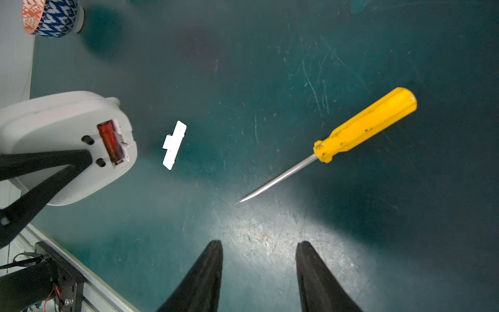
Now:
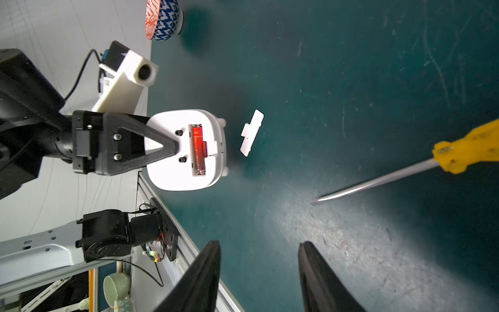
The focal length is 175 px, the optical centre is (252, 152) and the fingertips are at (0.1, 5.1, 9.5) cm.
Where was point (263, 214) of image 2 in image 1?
[191, 227]
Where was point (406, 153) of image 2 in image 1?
[300, 151]
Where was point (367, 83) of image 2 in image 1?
[270, 97]
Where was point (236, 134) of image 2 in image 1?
[157, 147]
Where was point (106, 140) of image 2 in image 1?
out of view
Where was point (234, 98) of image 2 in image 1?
[154, 109]
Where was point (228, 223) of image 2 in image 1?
[152, 248]
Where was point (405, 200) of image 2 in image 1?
[302, 188]
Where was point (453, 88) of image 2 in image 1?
[321, 102]
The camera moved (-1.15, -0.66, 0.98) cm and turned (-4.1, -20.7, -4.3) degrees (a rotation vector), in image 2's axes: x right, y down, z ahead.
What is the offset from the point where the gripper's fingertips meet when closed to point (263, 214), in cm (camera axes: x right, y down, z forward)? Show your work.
In image 1: (191, 227)
Lens distortion: small
Corrected for the turn = (191, 227) rotated by (4.1, 20.7, 4.3) degrees = (253, 207)
Disparity in x = 253 − 263 = -10 px
Pixels from centre = 253 − 252 = 1 px
Depth = (focal length × move right − pixels from centre × move ahead) ÷ disparity = (175 × (-1.15) − 1 × 0.98) ÷ (-10) = (-201.25 − 0.98) ÷ (-10) = -202.23 ÷ (-10) = 20.2 cm
Right of the camera ≈ 1.3 cm
Down from the camera ≈ 6.7 cm
Offset = (right, down, depth) − fingertips = (1.3, 6.7, 20.2) − (0.1, 5.1, 9.5) = (1.2, 1.6, 10.7) cm
Would closing now pinch that exact spot? no
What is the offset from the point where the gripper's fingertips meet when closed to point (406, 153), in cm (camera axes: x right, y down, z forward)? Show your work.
In image 1: (300, 151)
Lens distortion: small
Corrected for the turn = (300, 151) rotated by (4.1, 20.7, 4.3) degrees = (380, 144)
Disparity in x = 380 − 406 = -26 px
Pixels from centre = 380 − 252 = 128 px
Depth = (focal length × move right − pixels from centre × move ahead) ÷ disparity = (175 × (-1.15) − 128 × 0.98) ÷ (-26) = (-201.25 − 125.44) ÷ (-26) = -326.69 ÷ (-26) = 12.6 cm
Right of the camera = (x − centre x) × depth ÷ focal length = (406 − 252) × 12.6 ÷ 175 = 11.1 cm
Down from the camera = (y − centre y) × depth ÷ focal length = (153 − 152) × 12.6 ÷ 175 = 0.1 cm
Offset = (right, down, depth) − fingertips = (11.1, 0.1, 12.6) − (0.1, 5.1, 9.5) = (11.0, -5.0, 3.1) cm
Would closing now pinch that exact spot? no
